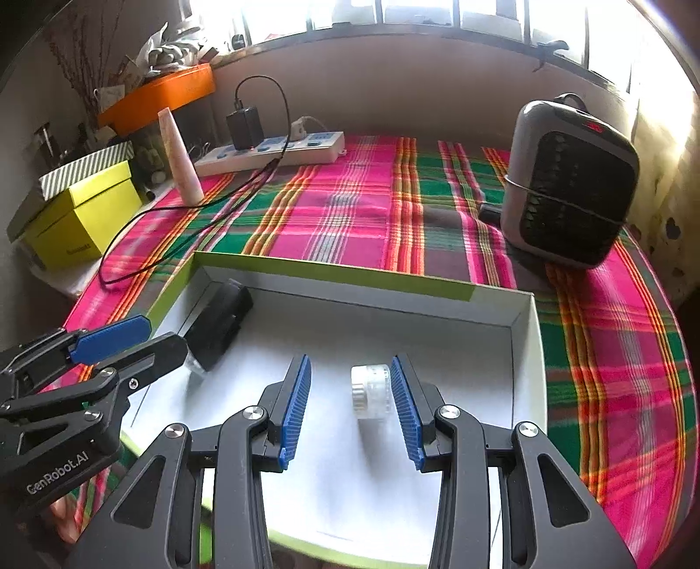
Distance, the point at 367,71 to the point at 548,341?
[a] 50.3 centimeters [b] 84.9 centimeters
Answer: a
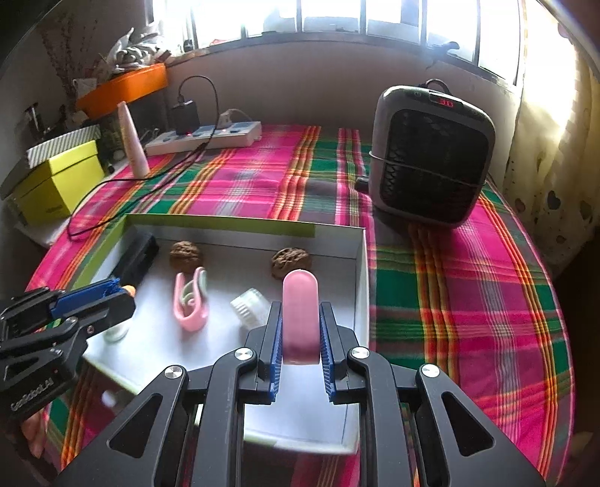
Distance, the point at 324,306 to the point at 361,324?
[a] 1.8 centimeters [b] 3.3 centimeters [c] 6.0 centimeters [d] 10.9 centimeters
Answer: b
